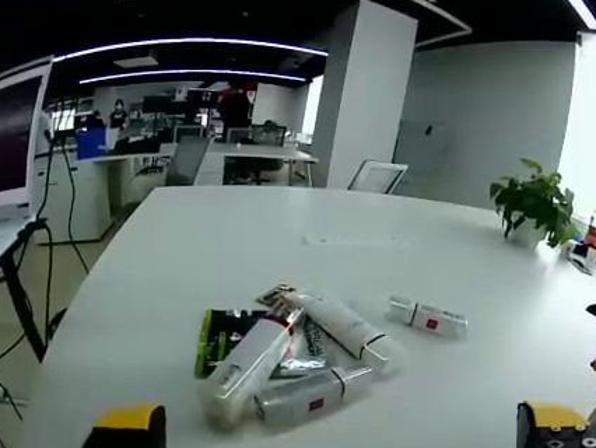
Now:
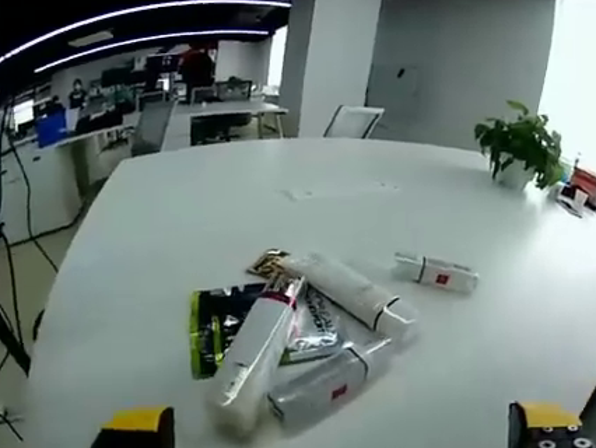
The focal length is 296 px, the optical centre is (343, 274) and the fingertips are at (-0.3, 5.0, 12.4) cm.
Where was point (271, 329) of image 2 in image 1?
[267, 345]
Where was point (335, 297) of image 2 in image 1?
[329, 329]
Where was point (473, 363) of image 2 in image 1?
[449, 397]
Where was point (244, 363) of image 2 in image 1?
[239, 366]
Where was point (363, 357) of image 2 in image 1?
[343, 380]
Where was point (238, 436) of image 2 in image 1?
[223, 426]
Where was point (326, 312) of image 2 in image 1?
[320, 341]
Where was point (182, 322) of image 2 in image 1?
[193, 332]
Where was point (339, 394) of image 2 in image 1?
[317, 406]
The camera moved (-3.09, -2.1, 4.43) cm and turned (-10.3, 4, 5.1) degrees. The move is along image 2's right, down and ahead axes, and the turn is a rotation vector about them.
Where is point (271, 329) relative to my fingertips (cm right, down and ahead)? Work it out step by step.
In image 1: (267, 345)
Lens distortion: small
Without the rotation = (267, 345) rotated by (10.3, -4, -5.1) degrees = (251, 299)
Parallax in y = 299 - 329 = -30 px
Pixels from centre = 299 - 274 = 25 px
Depth = (focal length · move down - pixels from centre · move ahead) / parallax = (296 · (-2.1) - 25 · 4.43) / (-30) = (-621.6 - 110.75) / (-30) = -732.35 / (-30) = 24.4 cm
Right of the camera ≈ -6.1 cm
Down from the camera ≈ 4.7 cm
From the fingertips = (right, down, depth) - fingertips = (-6.1, 4.7, 24.4) - (-0.3, 5.0, 12.4) = (-5.8, -0.3, 12.0) cm
Would closing now pinch that exact spot? no
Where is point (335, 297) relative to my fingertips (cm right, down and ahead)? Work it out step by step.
In image 1: (329, 329)
Lens distortion: small
Without the rotation = (329, 329) rotated by (10.3, -4, -5.1) degrees = (311, 277)
Parallax in x = 311 - 335 = -24 px
Pixels from centre = 311 - 343 = -32 px
Depth = (focal length · move right - pixels from centre · move ahead) / parallax = (296 · (-3.09) - (-32) · 4.43) / (-24) = (-914.64 - (-141.76)) / (-24) = -772.88 / (-24) = 32.2 cm
Right of the camera = (x - centre x) · depth / focal length = (335 - 343) · 32.2 / 296 = -0.9 cm
Down from the camera = (y - centre y) · depth / focal length = (297 - 274) · 32.2 / 296 = 2.5 cm
From the fingertips = (right, down, depth) - fingertips = (-0.9, 2.5, 32.2) - (-0.3, 5.0, 12.4) = (-0.6, -2.5, 19.8) cm
Would closing now pinch that exact spot? no
